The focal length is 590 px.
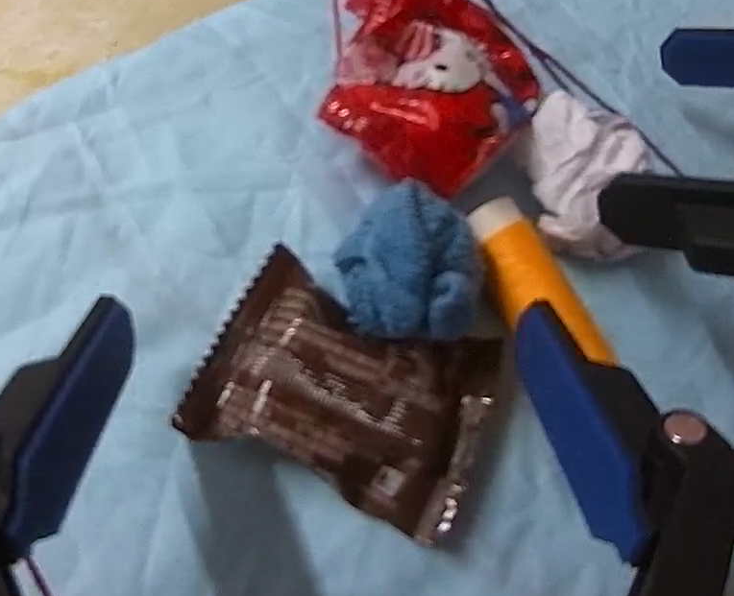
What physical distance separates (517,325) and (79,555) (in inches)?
4.31

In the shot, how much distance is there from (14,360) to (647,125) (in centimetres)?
19.6

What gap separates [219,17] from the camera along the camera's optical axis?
17.7 cm

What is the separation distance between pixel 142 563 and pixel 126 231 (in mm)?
85

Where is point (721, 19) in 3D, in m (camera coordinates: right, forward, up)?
(0.152, 0.194, 0.105)

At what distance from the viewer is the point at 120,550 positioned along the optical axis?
0.385ft

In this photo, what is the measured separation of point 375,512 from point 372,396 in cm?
2.6

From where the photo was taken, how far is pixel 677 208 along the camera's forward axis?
0.364 feet

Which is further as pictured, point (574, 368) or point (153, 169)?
point (153, 169)

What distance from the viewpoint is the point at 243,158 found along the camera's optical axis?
15.7 centimetres

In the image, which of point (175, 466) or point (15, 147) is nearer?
point (175, 466)

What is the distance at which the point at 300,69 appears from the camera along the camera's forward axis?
169 mm

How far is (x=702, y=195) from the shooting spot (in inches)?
4.17

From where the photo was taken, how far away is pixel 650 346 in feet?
0.465

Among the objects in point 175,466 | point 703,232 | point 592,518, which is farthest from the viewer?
point 175,466

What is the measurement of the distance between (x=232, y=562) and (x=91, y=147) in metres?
0.120

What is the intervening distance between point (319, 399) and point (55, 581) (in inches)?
3.03

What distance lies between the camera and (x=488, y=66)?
14.3 cm

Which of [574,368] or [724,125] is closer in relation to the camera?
[574,368]

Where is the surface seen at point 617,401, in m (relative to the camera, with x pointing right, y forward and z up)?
(0.040, 0.088, -0.018)

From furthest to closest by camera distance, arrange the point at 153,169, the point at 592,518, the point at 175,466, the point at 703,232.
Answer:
1. the point at 153,169
2. the point at 175,466
3. the point at 703,232
4. the point at 592,518

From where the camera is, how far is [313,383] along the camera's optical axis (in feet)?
0.398

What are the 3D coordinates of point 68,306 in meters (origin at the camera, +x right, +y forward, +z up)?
(-0.075, 0.138, -0.005)
